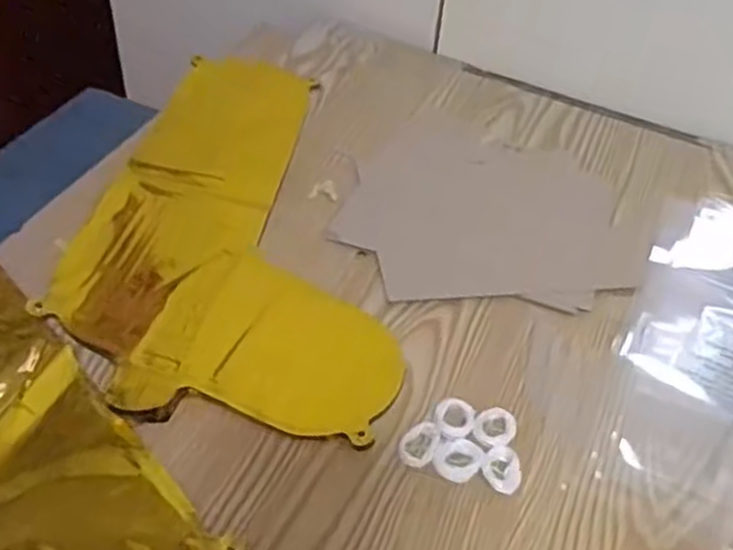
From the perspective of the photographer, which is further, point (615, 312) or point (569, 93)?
point (569, 93)

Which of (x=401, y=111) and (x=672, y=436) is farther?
(x=401, y=111)

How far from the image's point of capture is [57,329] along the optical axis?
50.7cm

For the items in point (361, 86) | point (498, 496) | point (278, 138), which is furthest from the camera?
point (361, 86)

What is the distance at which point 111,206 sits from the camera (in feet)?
1.938

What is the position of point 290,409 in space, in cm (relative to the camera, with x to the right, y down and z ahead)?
(-4.7, 8.3, 48.1)

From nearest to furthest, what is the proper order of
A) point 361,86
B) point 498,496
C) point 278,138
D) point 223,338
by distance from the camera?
point 498,496 < point 223,338 < point 278,138 < point 361,86

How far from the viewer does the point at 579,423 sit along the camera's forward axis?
1.620 feet

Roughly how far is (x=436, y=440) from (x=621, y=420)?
0.125m

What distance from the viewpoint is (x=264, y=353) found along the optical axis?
0.513 m

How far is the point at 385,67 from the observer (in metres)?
0.781

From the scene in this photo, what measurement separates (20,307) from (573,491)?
371mm

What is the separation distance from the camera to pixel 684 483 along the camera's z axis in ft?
1.535

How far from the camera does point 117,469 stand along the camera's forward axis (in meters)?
0.442

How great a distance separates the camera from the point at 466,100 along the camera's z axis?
0.748m

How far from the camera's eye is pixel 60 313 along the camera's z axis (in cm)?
51.7

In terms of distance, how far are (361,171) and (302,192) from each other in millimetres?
57

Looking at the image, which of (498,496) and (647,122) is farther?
(647,122)

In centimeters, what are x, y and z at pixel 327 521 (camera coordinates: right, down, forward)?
(-2.2, 13.7, 43.2)

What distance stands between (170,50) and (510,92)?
55.7cm

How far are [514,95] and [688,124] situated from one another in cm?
16.8

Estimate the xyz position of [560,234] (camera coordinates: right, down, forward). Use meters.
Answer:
(0.158, -0.033, 0.633)

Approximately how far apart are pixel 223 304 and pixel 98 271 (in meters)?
0.090
